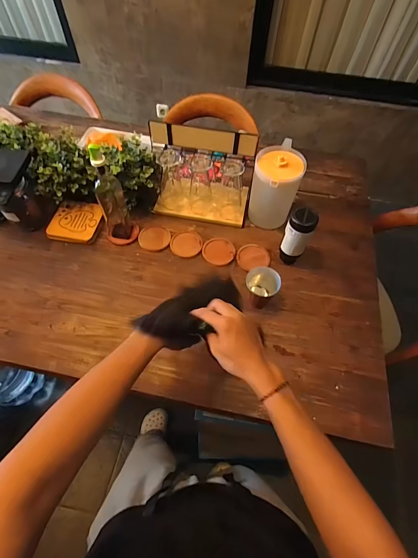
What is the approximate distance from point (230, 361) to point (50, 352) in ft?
1.71

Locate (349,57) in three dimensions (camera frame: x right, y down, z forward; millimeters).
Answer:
(775, -1222, 1656)

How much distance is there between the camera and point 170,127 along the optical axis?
0.80 m

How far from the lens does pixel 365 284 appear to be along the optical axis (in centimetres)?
84.4

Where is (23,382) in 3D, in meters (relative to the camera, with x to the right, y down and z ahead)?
(-0.830, 0.461, 1.343)

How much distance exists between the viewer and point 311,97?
1731 mm

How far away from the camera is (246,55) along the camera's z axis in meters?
1.58

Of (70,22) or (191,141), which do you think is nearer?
(191,141)

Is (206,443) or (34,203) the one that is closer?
(34,203)

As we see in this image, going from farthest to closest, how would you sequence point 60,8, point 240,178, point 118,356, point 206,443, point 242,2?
point 60,8
point 242,2
point 206,443
point 240,178
point 118,356

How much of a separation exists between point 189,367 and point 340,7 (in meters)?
1.92

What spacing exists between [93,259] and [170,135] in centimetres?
42.1

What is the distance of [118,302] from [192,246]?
0.27 metres

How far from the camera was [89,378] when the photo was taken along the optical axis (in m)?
0.39

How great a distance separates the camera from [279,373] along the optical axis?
17.22 inches

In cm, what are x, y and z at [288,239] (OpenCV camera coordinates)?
(21.5, -10.6, 80.8)

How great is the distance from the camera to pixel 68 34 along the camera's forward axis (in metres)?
1.66

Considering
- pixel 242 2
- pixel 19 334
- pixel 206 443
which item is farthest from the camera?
pixel 242 2

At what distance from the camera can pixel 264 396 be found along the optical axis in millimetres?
412

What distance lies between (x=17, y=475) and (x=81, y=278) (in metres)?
0.65

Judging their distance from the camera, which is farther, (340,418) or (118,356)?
(340,418)

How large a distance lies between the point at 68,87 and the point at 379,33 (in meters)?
1.58

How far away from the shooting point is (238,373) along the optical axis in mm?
432
